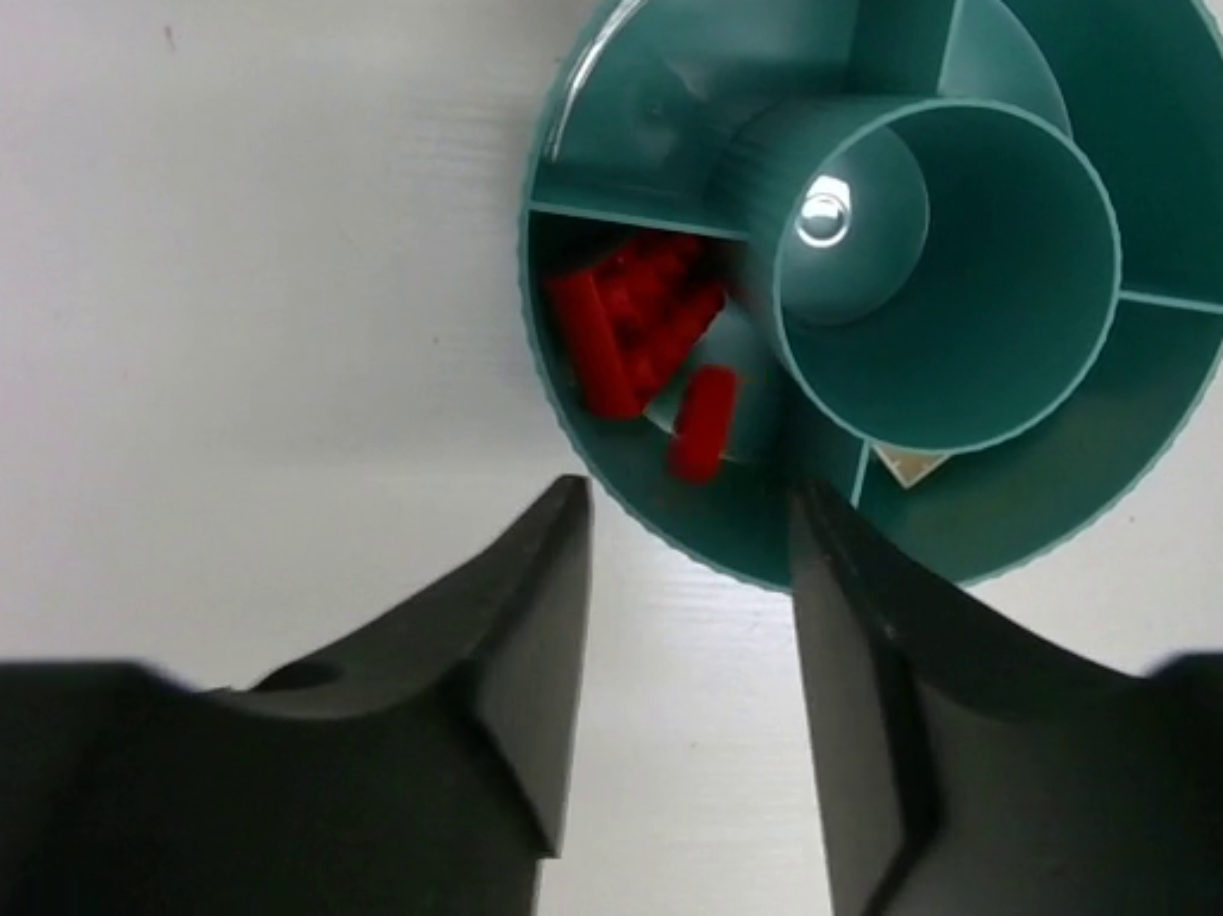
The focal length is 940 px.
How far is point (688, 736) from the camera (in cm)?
31.5
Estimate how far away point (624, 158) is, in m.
0.240
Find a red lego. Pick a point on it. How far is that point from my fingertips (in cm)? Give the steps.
Where the fingertips would meet: at (687, 493), depth ≈ 14.9 cm
Red lego: at (631, 310), depth ≈ 19.3 cm
Forward = object depth - fingertip depth = 19.3 - 14.9 = 4.4 cm
Right of the fingertips ≈ -1.2 cm
Down from the fingertips ≈ -3.1 cm
Total distance = √(forward² + right² + down²) = √(4.4² + (-1.2)² + (-3.1)²) = 5.5 cm
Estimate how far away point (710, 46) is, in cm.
23.6
